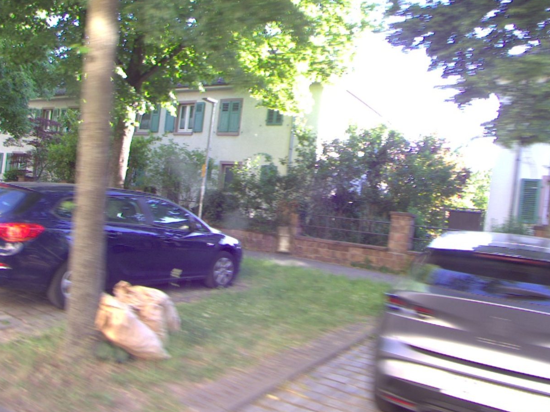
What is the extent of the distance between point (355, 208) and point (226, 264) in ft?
31.4

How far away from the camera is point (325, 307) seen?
6726 millimetres

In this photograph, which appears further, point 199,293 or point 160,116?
point 160,116

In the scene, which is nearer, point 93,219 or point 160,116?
point 93,219

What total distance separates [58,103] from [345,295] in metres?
25.6

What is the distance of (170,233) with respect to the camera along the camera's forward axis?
668 cm

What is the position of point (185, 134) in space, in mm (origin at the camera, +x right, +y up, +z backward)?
(-4257, 3261, -21792)

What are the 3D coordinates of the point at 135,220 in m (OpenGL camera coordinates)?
(-1.94, -0.20, -6.33)

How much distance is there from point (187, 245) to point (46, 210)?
2158 millimetres

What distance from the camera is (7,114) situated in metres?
20.3

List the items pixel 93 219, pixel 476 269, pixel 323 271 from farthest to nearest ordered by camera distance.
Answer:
pixel 323 271 > pixel 93 219 > pixel 476 269

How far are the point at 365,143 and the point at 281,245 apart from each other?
16.3ft

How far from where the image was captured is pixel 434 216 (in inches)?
690

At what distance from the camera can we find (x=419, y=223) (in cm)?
1274

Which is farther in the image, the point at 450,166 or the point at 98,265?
the point at 450,166

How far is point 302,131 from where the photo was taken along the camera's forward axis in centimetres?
1513

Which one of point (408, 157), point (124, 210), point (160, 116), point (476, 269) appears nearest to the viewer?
point (476, 269)

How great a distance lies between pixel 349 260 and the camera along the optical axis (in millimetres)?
12464

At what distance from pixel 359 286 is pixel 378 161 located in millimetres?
9542

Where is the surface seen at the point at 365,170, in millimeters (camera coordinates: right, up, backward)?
(2851, 1077, -14177)

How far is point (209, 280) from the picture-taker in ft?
24.6

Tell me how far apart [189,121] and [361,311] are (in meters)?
17.2

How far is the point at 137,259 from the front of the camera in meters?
6.18
